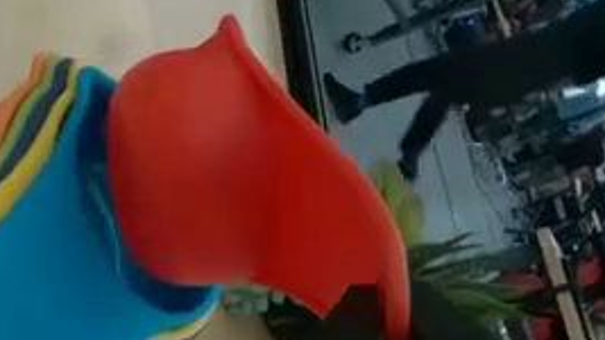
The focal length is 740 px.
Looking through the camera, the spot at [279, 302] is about 0.33 metres away.
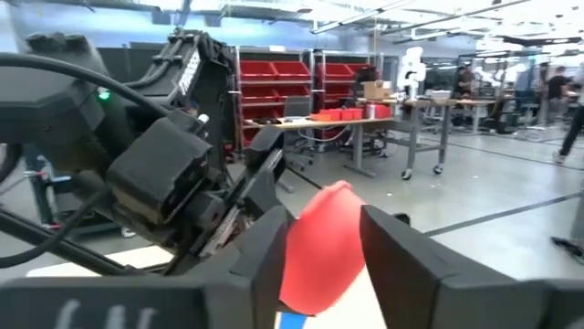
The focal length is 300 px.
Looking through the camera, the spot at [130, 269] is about 0.48 metres away.
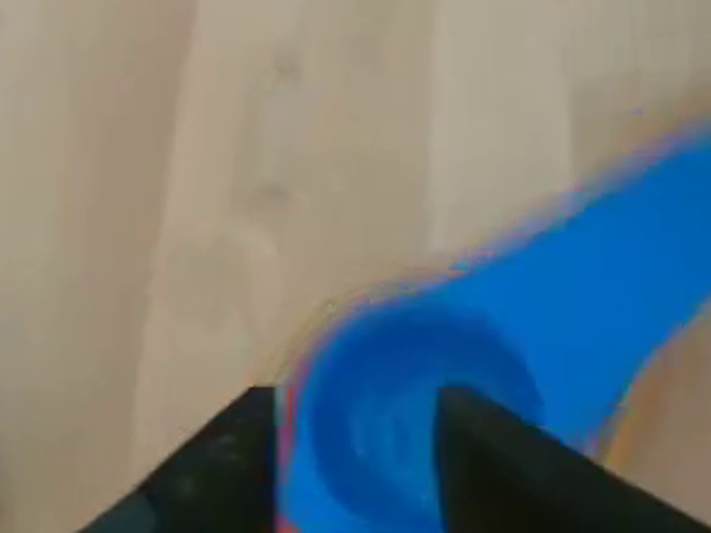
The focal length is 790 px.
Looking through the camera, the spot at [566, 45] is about 0.27 metres away.
